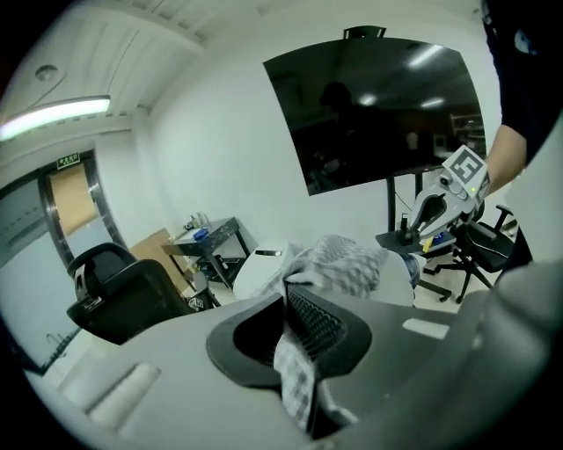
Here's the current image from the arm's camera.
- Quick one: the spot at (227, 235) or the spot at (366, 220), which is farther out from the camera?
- The spot at (227, 235).
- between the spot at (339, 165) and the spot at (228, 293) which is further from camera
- The spot at (228, 293).
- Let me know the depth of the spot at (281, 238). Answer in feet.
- 4.4 feet.
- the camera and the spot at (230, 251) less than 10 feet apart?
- Yes.
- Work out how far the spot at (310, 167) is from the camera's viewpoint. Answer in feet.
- 1.9 feet.
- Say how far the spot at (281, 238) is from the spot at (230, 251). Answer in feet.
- 2.5 feet.
